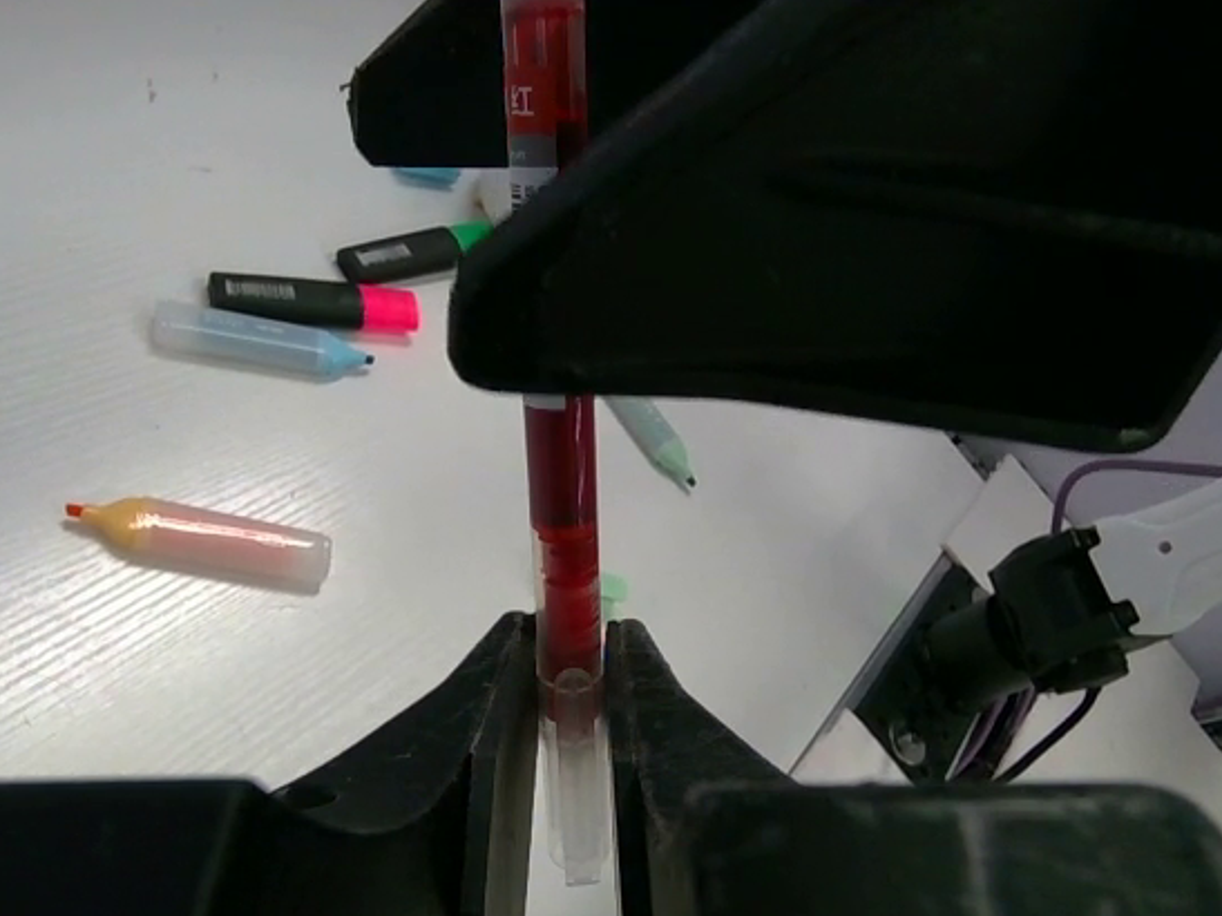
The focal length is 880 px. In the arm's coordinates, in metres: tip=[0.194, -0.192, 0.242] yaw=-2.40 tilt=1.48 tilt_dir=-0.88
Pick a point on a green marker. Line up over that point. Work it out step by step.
Green marker: pixel (430, 251)
Where the gripper would land: (572, 632)
Error right in the picture: about 0.020 m, after correcting for the viewing angle (in raw pixels, the point is left of the landing spot)
Error up in the picture: about 0.343 m
Picture right, in the arm's axes = (cos(yaw), sin(yaw)) = (cos(-2.40), sin(-2.40)) = (-0.737, -0.675)
Picture up, in the arm's axes = (-sin(yaw), cos(yaw)) = (0.675, -0.737)
Move = error right * picture right + error up * picture up = 0.020 * (-0.737, -0.675) + 0.343 * (0.675, -0.737) = (0.217, -0.266) m
Target = tip + move = (0.194, -0.192) + (0.217, -0.266) = (0.411, -0.458) m
Distance to move = sqrt(0.217^2 + (-0.266)^2) = 0.343 m
Lined up before moving (within 0.02 m)? 0.343 >= 0.02, so no
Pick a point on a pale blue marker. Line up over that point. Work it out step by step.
Pale blue marker: pixel (186, 329)
Where the gripper would land: (572, 632)
Error right in the picture: about -0.084 m
Error up in the picture: about 0.230 m
Picture right, in the arm's axes = (cos(yaw), sin(yaw)) = (cos(-2.40), sin(-2.40)) = (-0.737, -0.675)
Picture up, in the arm's axes = (-sin(yaw), cos(yaw)) = (0.675, -0.737)
Move = error right * picture right + error up * picture up = -0.084 * (-0.737, -0.675) + 0.230 * (0.675, -0.737) = (0.217, -0.113) m
Target = tip + move = (0.194, -0.192) + (0.217, -0.113) = (0.411, -0.305) m
Distance to move = sqrt(0.217^2 + (-0.113)^2) = 0.245 m
Lined up before moving (within 0.02 m)? 0.245 >= 0.02, so no
